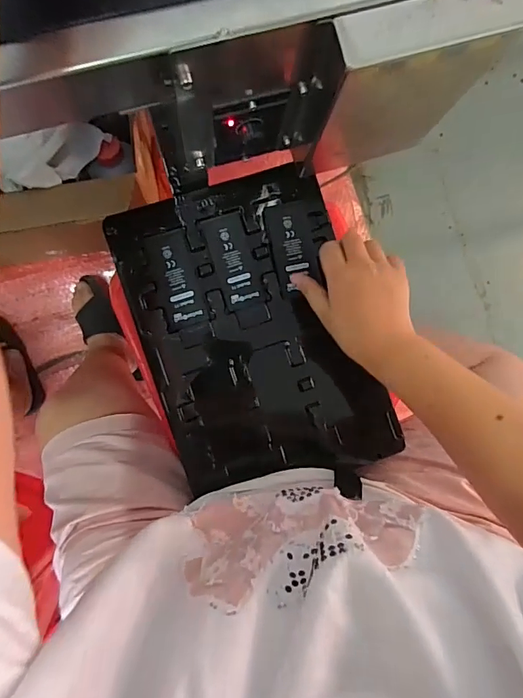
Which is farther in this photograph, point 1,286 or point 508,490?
point 1,286

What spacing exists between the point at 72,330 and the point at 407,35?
2.917ft

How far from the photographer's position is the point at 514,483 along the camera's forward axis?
314mm

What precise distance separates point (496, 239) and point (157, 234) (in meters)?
0.93

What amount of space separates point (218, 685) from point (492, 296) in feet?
3.58

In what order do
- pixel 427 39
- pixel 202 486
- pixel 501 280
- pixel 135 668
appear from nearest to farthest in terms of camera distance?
1. pixel 135 668
2. pixel 427 39
3. pixel 202 486
4. pixel 501 280

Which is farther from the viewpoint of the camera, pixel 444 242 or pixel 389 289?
pixel 444 242

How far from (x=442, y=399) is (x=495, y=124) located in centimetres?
102.6

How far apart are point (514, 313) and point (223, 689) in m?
1.12

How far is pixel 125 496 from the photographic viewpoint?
0.47 metres

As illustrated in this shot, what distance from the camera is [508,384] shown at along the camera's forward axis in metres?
0.57

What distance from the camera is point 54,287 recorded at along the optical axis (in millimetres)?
943

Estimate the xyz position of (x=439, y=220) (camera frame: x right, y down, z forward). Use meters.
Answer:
(0.433, -0.316, 1.060)

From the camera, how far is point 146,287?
17.79 inches

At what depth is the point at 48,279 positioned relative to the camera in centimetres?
93.5

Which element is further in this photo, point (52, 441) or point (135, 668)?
point (52, 441)

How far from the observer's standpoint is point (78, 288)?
92.5 centimetres

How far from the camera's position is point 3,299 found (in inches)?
36.40

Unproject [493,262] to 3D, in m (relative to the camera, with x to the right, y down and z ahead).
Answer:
(0.563, -0.212, 1.062)

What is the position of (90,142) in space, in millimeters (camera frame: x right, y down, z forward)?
(-274, -333, 696)

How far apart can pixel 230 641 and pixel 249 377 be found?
29.6cm

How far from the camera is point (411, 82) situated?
3.353 feet

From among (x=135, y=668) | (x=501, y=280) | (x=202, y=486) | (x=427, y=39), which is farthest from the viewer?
(x=501, y=280)
